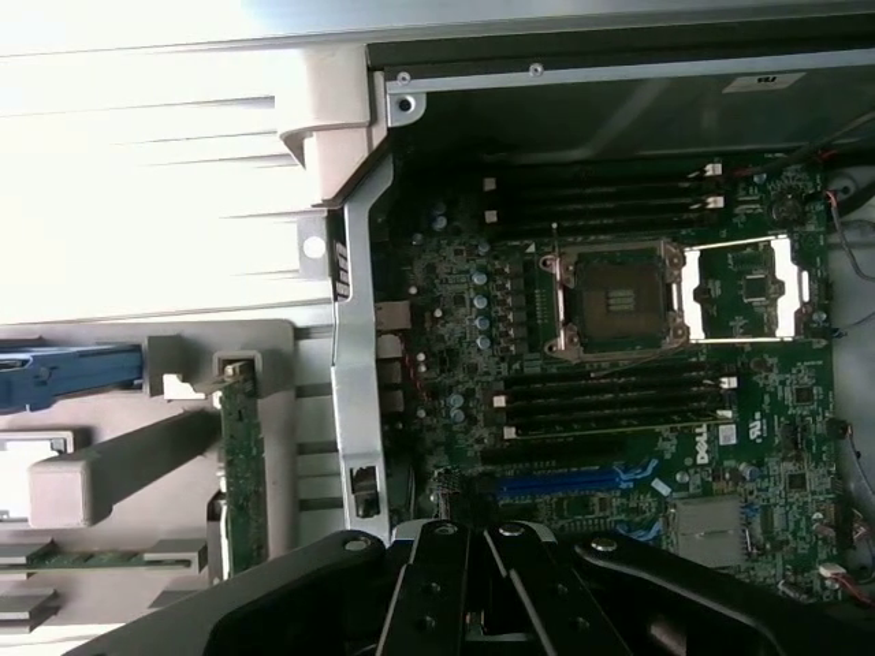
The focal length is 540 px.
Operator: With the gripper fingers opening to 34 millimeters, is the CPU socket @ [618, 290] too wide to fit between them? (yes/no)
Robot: yes
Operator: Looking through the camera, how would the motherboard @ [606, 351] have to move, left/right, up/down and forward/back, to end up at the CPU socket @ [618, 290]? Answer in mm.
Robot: right: 8 millimeters; up: 40 millimeters; back: 1 millimeter
